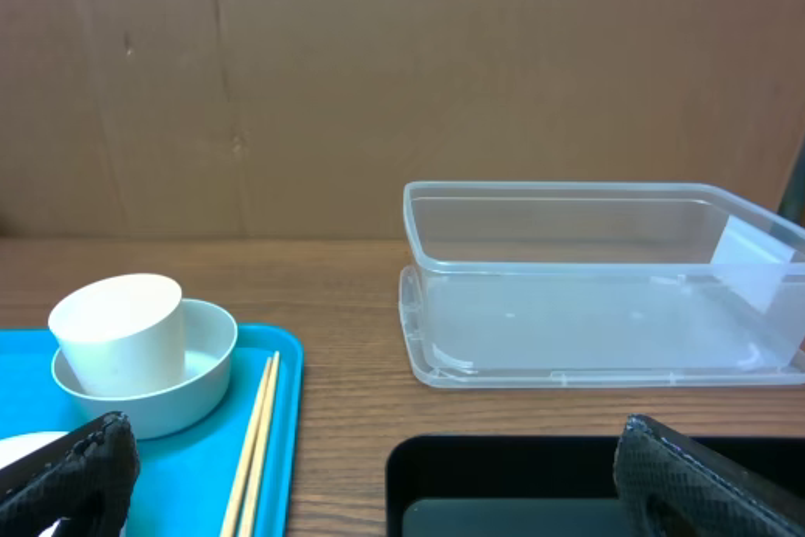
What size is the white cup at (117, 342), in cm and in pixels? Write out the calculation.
Actual size ≈ 7.9 cm
Edges: (112, 279), (122, 396)
Size in pixels = √((122 - 112)² + (396 - 279)²) = 117 px
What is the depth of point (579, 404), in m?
0.369
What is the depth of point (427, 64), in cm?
55.0
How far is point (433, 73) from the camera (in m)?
0.554
